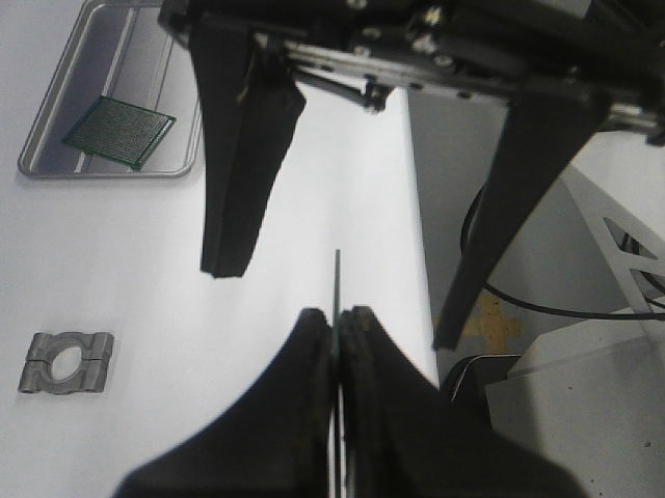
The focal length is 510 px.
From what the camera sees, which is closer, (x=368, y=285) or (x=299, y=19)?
(x=299, y=19)

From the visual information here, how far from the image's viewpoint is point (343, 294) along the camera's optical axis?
0.37 meters

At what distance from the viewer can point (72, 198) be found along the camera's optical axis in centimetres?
41.8

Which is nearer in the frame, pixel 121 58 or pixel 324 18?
pixel 324 18

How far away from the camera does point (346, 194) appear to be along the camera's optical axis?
41.1cm

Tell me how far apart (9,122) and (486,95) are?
463 mm

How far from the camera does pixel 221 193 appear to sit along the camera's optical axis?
0.15m

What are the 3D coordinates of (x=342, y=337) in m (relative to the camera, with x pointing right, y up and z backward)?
(0.002, -0.025, -0.113)

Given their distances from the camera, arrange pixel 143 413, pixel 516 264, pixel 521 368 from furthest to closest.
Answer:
1. pixel 516 264
2. pixel 521 368
3. pixel 143 413

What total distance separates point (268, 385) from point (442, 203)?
4.010 feet

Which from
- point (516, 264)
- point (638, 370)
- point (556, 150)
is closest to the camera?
point (556, 150)

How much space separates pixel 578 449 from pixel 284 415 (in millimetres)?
686

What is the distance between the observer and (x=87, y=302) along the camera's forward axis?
1.212 ft

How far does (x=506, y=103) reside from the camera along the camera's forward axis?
5.66 inches

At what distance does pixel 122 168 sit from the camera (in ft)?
1.41

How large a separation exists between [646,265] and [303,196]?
1.036 feet

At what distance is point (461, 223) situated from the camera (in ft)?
4.08

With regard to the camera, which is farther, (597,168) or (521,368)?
(521,368)

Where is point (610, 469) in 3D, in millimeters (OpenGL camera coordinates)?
(313, -275, -579)

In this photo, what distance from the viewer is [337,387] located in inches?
4.34

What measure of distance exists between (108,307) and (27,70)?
28.2 cm

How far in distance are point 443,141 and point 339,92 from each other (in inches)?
48.42

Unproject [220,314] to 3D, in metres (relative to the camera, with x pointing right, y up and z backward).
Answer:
(-0.080, -0.063, -0.361)
